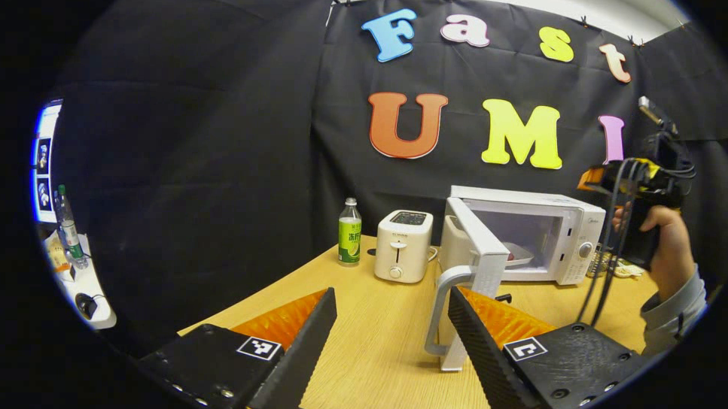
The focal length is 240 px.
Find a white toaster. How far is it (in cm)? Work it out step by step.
Pixel: (407, 224)
Edges: (376, 244), (428, 248)
Apparent size = sqrt((428 - 376)**2 + (248 - 244)**2) = 52 px
True size ~ 11.8 cm
Depth = focal length * true size / apparent size = 240 * 11.8 / 52 = 54.5 cm
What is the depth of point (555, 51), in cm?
77.7
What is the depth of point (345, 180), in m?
0.91
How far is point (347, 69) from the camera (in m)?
0.89
